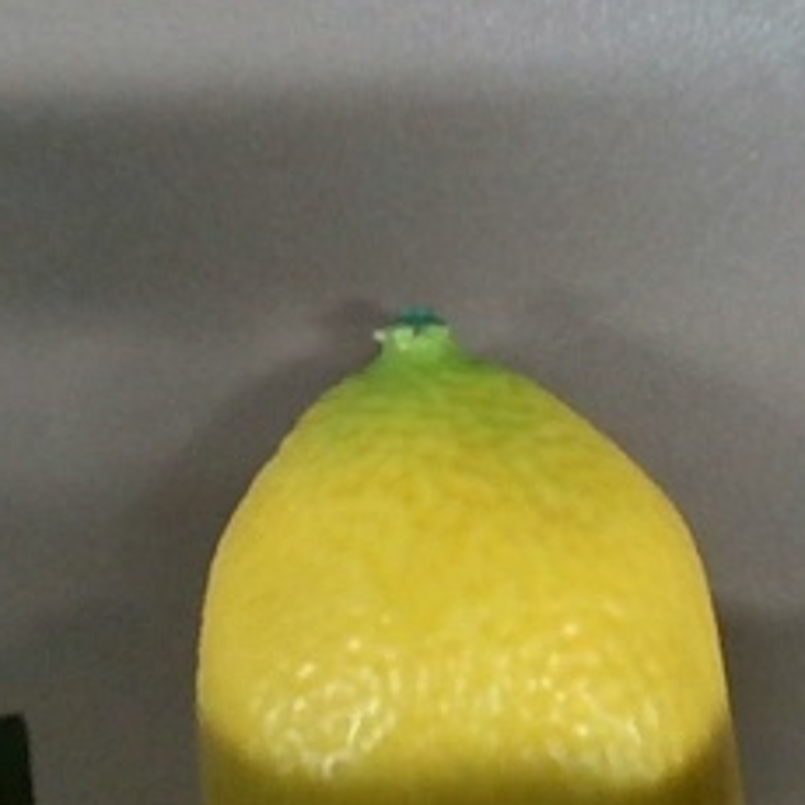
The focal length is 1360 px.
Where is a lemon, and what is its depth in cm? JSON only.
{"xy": [470, 771], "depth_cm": 12.6}
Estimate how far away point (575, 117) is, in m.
0.17
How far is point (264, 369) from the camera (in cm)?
17.7
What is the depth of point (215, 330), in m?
0.18
